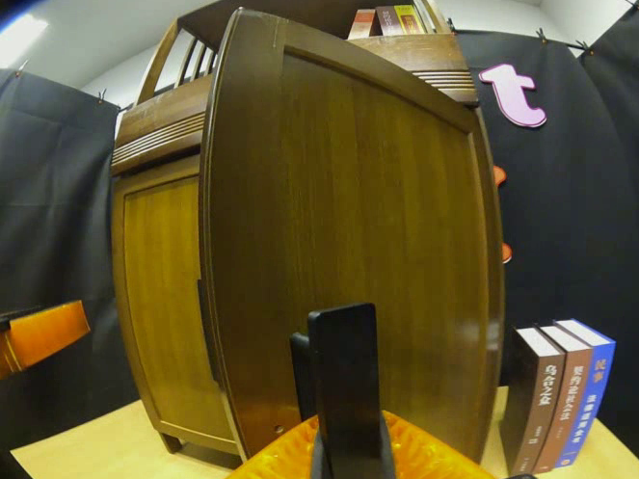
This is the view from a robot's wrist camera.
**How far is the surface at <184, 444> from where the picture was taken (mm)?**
Somewhere near 491mm.

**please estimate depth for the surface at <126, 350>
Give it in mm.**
Roughly 437mm.

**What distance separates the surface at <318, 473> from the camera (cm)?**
Estimated at 8cm.

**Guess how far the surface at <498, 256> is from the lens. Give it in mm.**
292mm or so.

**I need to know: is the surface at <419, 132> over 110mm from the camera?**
yes

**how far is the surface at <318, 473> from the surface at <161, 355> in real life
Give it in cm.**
Around 45cm, point to point.

